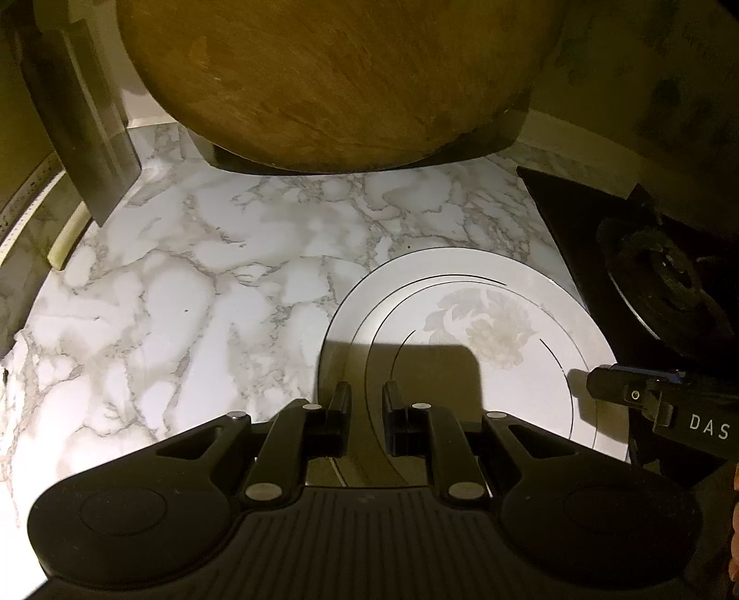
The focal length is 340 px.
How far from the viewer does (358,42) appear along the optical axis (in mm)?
213

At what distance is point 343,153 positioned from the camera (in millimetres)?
308

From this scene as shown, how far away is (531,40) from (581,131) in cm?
27.3

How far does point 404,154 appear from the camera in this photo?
0.329 meters

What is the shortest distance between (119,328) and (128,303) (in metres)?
0.023

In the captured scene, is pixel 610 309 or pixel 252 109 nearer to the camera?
pixel 252 109

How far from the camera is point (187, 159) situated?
310 mm

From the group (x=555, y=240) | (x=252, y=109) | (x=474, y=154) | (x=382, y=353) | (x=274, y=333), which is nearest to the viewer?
(x=382, y=353)

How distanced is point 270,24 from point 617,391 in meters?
0.336

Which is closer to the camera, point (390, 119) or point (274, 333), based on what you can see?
point (274, 333)

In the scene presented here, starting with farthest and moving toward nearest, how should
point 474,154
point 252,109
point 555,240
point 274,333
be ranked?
1. point 474,154
2. point 555,240
3. point 252,109
4. point 274,333

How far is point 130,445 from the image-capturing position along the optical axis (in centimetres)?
15.9

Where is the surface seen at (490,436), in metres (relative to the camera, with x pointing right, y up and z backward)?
(0.034, -0.035, -0.085)

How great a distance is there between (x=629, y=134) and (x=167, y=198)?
2.252ft

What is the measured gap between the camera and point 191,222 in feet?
0.879

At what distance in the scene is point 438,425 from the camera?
0.290 ft

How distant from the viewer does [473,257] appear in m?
0.228

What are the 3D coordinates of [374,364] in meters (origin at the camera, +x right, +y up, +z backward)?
(0.005, -0.031, -0.185)

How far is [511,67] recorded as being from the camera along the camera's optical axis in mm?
255

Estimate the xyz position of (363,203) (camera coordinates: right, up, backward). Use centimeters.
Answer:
(-0.2, 9.5, -30.7)

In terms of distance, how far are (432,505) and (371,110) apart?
304 millimetres

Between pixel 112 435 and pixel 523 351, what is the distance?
26.8cm

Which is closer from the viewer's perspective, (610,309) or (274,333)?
(274,333)
